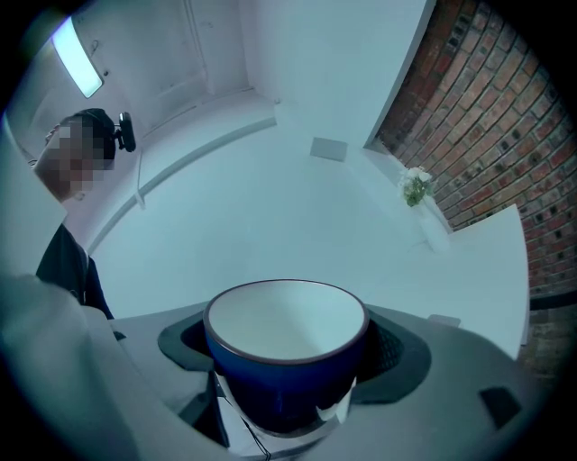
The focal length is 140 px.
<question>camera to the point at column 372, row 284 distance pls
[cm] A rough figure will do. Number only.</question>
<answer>55</answer>
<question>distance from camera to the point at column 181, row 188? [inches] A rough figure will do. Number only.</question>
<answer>27</answer>
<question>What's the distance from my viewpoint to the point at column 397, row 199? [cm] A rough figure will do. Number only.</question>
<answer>58</answer>
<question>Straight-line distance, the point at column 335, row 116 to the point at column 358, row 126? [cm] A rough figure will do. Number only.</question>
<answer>16</answer>
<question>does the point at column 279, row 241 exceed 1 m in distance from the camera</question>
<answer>No.</answer>
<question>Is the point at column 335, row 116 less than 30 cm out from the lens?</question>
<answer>No.</answer>
